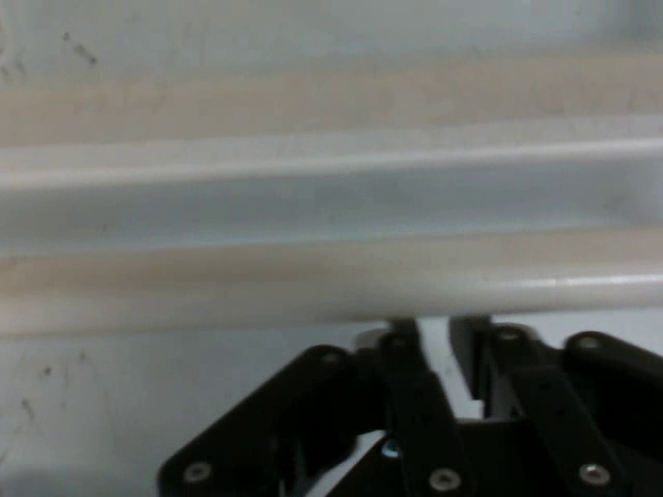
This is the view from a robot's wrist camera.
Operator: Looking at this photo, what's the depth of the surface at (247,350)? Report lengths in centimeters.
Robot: The depth is 26.5 cm.
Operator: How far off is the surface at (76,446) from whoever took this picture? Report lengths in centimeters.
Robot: The surface at (76,446) sits about 26.1 cm away.
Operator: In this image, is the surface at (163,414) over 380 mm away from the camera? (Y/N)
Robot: N.
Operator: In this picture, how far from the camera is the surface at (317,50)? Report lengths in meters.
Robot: That's 0.308 m.
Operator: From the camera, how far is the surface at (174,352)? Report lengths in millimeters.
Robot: About 267 mm from the camera.
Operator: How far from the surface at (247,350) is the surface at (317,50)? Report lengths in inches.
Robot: ~5.9 in
